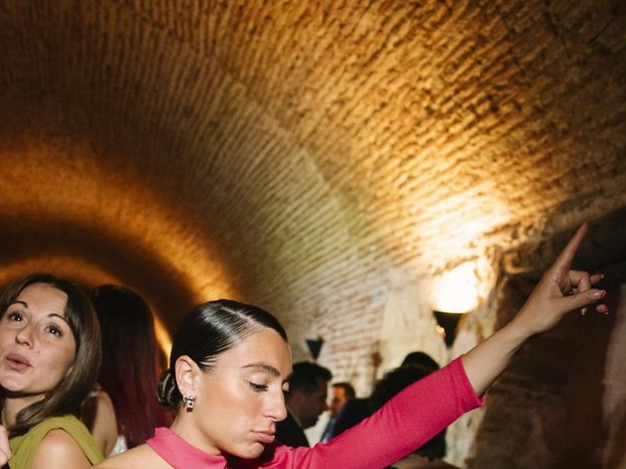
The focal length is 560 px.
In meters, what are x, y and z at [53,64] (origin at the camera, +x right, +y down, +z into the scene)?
(-2.88, -1.89, 6.27)

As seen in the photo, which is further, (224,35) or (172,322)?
(172,322)

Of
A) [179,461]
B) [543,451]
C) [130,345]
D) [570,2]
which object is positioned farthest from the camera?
[543,451]

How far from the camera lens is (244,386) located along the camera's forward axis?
1.33 meters

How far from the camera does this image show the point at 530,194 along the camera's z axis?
3.95 meters

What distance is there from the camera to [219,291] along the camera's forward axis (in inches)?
391

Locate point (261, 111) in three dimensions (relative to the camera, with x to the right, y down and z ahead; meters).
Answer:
(-0.53, -1.27, 5.80)

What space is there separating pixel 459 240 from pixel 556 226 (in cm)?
102

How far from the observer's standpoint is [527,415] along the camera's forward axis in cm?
391

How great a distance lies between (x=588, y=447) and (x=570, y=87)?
219cm

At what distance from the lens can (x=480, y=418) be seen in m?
4.08

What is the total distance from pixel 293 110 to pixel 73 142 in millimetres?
4073

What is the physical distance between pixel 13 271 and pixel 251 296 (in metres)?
6.79

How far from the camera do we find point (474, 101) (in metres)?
3.91

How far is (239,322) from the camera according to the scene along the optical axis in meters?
1.42

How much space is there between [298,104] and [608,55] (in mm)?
2891

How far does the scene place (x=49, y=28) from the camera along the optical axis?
565 cm

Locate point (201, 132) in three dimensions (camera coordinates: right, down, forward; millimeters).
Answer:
(-1347, -1232, 6777)

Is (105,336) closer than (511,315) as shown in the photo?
Yes

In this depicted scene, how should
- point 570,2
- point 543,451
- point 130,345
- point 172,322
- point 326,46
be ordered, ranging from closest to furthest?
point 130,345 → point 570,2 → point 543,451 → point 326,46 → point 172,322

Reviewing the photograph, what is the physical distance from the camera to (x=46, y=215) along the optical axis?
34.2 ft

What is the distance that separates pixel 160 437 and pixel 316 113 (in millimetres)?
4251

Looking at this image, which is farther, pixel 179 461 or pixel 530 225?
pixel 530 225
